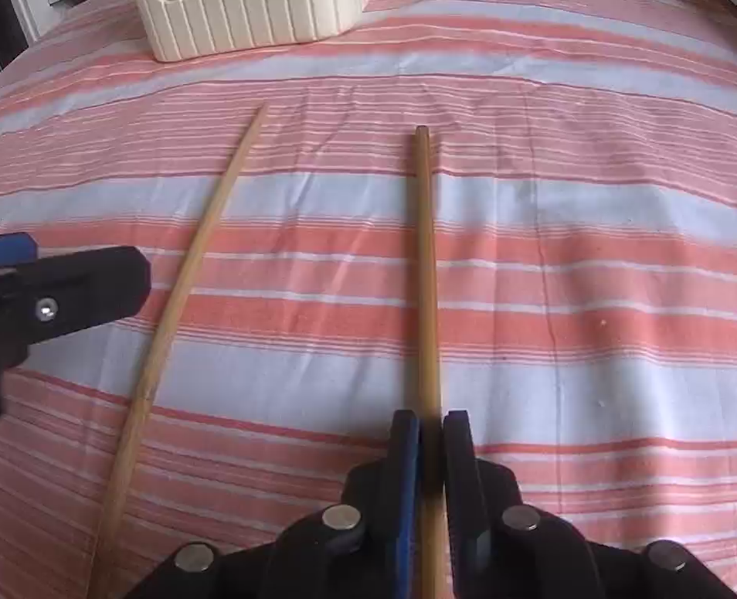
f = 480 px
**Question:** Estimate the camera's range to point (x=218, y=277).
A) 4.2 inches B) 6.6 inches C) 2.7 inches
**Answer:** B)

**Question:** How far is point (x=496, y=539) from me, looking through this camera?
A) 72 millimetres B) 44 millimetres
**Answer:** A)

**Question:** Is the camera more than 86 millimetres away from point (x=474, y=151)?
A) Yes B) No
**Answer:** A)

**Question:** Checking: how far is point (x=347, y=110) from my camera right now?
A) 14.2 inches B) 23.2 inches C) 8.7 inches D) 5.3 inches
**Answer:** C)

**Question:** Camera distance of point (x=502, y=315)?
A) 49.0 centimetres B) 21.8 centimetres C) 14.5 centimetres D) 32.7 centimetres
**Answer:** C)

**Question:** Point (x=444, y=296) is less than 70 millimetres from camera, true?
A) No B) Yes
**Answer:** A)

